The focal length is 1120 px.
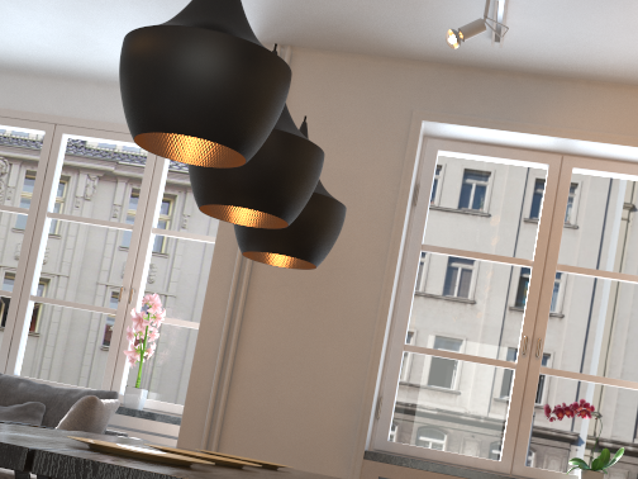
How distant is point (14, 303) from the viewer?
6.82 meters

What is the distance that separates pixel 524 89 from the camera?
18.8ft

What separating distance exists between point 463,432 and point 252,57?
177 ft

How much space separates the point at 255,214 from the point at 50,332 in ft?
199

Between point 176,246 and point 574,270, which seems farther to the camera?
point 176,246

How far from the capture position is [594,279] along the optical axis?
5557 centimetres

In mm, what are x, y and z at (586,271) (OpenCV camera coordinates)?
(1347, 169, 5756)

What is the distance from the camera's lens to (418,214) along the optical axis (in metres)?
5.90

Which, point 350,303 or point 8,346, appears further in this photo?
point 8,346

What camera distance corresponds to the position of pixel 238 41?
8.30 ft

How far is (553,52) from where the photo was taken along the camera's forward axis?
541 cm

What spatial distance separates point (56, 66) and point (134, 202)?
56943 mm

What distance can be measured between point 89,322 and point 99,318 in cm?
62

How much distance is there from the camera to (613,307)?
52687 millimetres

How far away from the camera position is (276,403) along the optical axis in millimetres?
5553

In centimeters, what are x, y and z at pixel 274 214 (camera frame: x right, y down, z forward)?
(-13, -7, 325)

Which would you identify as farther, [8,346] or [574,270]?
[8,346]

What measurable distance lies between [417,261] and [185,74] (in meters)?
3.47

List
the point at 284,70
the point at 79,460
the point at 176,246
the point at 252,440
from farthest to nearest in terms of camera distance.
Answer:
the point at 176,246 → the point at 252,440 → the point at 284,70 → the point at 79,460

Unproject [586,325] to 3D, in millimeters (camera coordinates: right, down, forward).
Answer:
(12950, 4190, 55094)

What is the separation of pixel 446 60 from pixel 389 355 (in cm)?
151

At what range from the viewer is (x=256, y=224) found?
3.49m

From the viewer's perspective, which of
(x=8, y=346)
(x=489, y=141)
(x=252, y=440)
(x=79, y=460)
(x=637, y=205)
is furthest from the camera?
(x=637, y=205)
